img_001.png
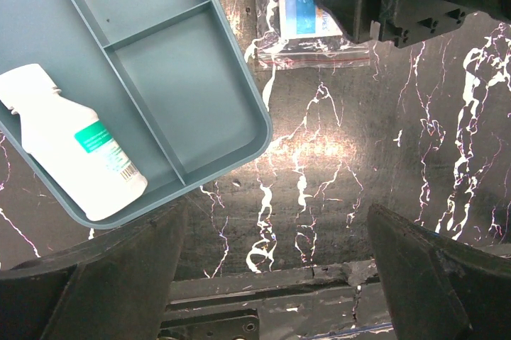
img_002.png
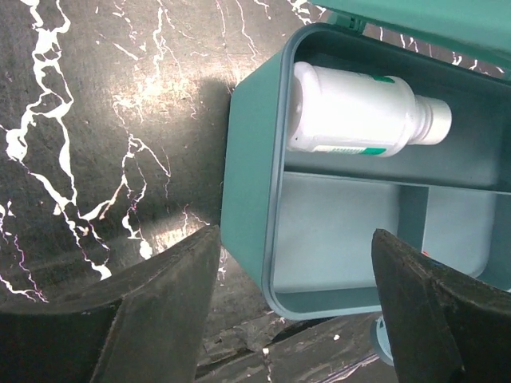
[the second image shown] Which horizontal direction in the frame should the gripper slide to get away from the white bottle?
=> left
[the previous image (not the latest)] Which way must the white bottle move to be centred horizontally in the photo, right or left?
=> right
